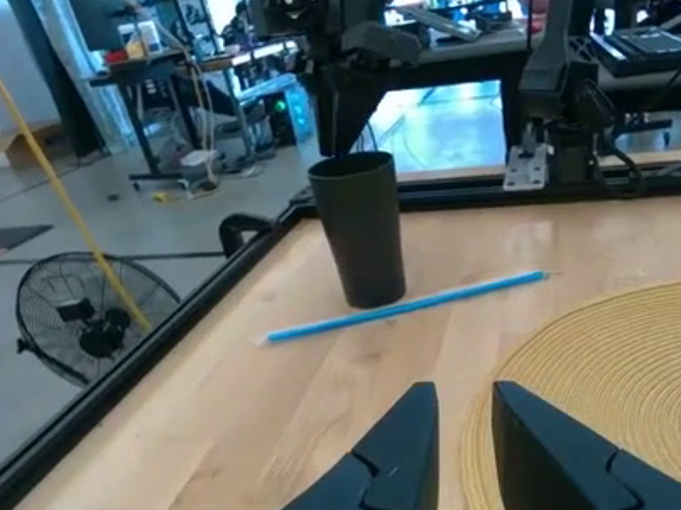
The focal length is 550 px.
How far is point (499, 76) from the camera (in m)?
1.005
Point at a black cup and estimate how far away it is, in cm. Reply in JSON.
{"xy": [355, 181], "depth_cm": 45.2}
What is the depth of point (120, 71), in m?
3.728
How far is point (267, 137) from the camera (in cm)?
498.6
